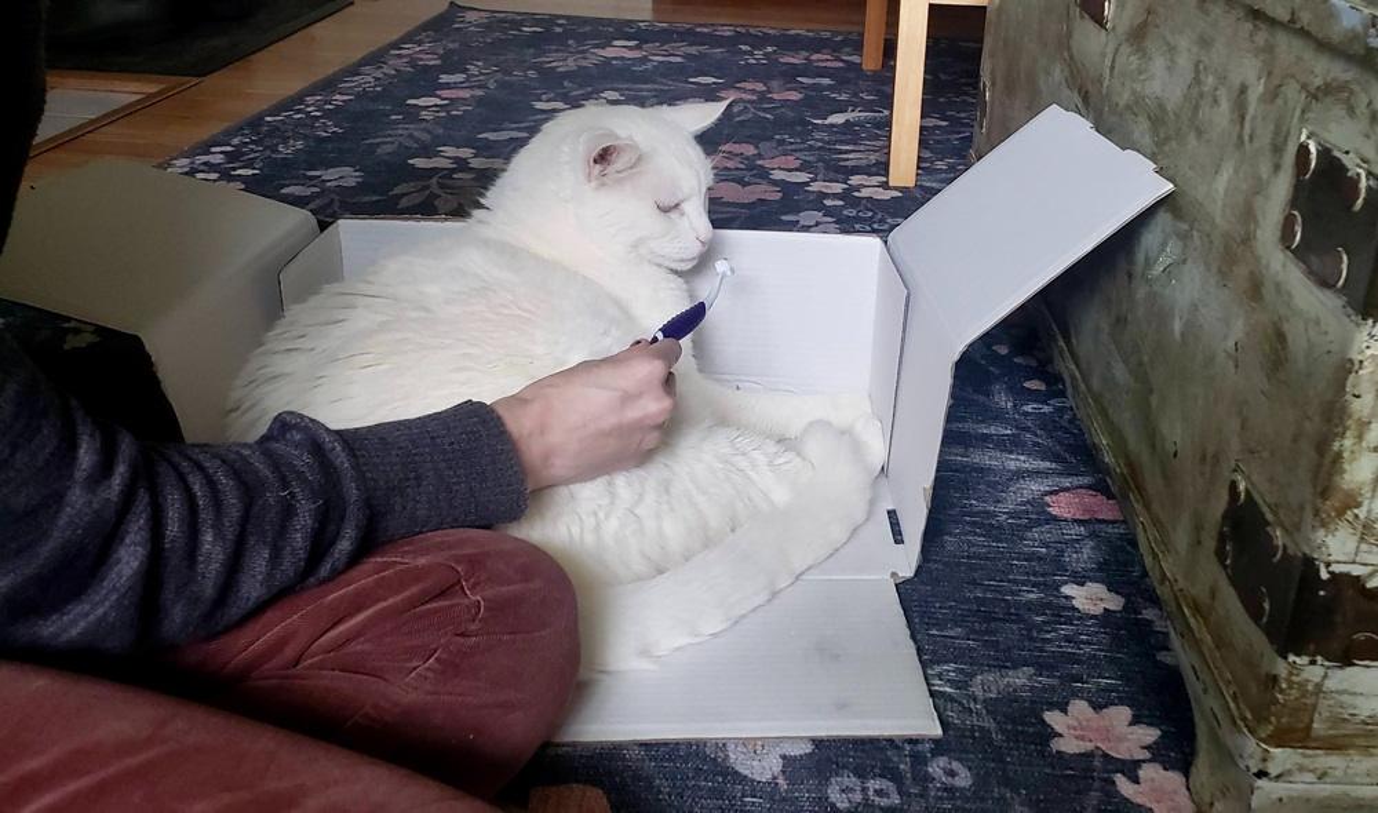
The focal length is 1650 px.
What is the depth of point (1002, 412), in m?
1.071
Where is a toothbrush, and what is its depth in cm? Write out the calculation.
Location: (695, 309)
Endpoints: (653, 343), (731, 263)
Span in pixels = √((731 − 653)² + (343 − 263)²) = 112 px
Real span ≈ 6.0 cm
Distance from the camera = focal length × real span ÷ span in pixels = 1650 × 6.0 ÷ 112 = 88.4 cm
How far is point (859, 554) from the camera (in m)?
0.907
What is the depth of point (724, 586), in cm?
82.5
